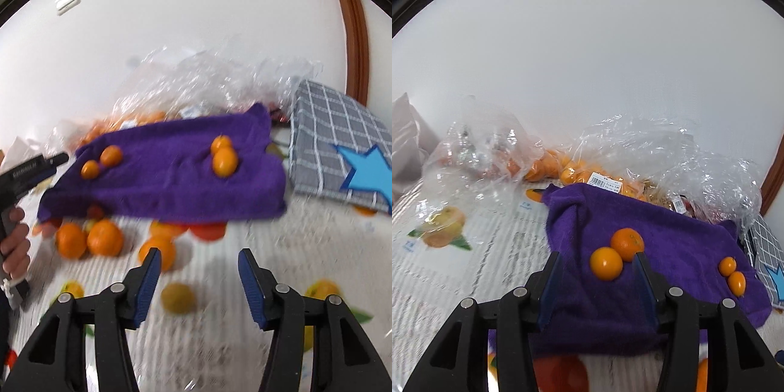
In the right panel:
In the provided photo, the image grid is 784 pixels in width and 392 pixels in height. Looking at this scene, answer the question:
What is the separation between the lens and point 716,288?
0.199 metres

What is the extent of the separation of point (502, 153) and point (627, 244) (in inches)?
8.15

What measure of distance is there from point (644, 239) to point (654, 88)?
0.324 metres

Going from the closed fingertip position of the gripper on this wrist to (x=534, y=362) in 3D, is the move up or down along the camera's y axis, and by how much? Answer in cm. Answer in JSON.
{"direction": "down", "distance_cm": 7.8}

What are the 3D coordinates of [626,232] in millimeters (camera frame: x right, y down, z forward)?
(44, 43, 211)

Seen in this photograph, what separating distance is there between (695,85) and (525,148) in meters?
0.407

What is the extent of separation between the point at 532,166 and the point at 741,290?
395 mm

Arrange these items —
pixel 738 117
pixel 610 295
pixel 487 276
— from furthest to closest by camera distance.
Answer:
1. pixel 738 117
2. pixel 610 295
3. pixel 487 276

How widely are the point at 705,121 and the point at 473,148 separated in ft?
1.661

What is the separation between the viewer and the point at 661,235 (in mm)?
283

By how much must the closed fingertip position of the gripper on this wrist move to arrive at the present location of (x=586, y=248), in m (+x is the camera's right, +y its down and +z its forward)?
(-0.009, 0.018, 0.086)

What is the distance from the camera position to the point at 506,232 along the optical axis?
200mm

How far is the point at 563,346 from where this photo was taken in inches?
3.94

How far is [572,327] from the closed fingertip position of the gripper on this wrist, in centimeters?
5.3

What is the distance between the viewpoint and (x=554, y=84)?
0.332 metres

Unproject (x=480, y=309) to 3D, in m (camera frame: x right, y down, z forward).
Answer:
(-0.050, 0.050, 0.062)

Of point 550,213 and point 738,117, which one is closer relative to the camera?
point 550,213

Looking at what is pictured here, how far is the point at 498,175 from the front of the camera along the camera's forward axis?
0.776ft

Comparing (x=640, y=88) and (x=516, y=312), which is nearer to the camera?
(x=516, y=312)

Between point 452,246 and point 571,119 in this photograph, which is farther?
point 571,119

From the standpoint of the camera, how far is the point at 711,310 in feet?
0.181

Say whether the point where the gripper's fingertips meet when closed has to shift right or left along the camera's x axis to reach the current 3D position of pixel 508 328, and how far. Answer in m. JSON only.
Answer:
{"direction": "left", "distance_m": 0.036}

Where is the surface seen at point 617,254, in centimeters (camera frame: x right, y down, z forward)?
(3.0, 5.9, 18.1)

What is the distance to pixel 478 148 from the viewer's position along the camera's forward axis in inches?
9.02

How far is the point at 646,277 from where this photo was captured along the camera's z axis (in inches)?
3.25

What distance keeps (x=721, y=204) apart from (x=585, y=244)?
334 mm

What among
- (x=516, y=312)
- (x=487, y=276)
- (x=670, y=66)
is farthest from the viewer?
(x=670, y=66)
